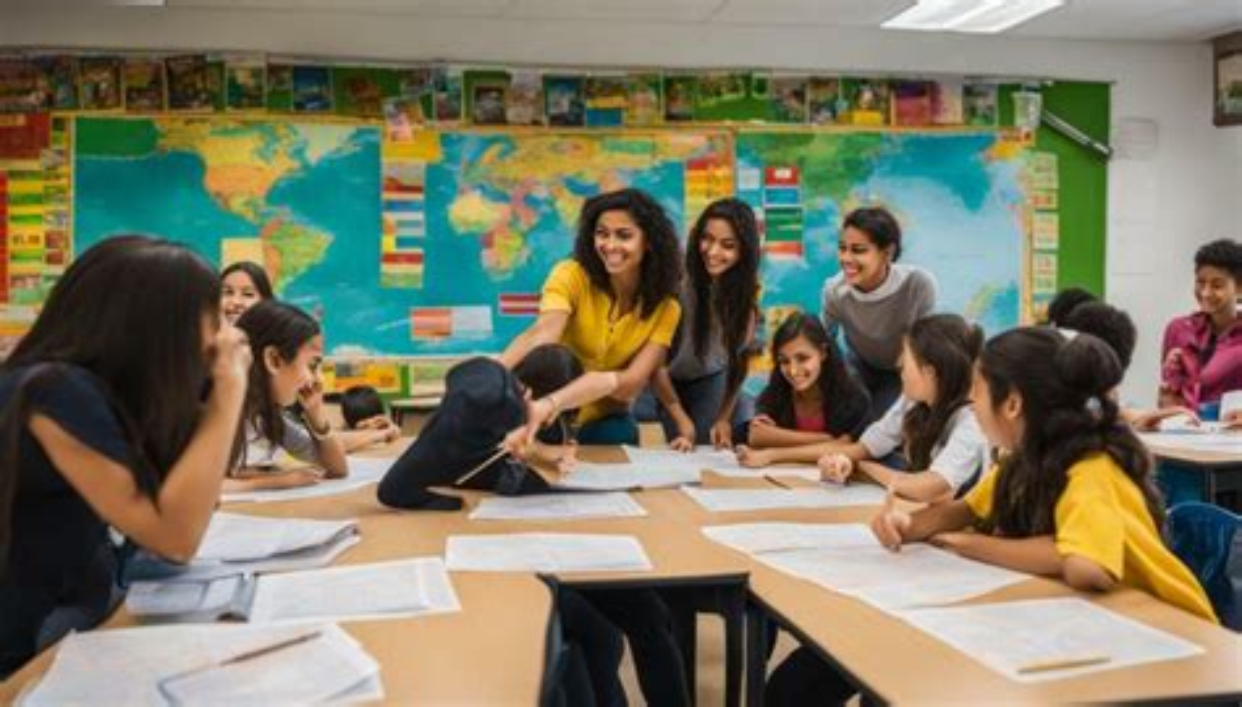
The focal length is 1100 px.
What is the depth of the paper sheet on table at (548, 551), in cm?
165.4
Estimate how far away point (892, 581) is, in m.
1.54
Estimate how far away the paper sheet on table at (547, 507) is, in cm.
203.1
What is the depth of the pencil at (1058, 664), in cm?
115.1
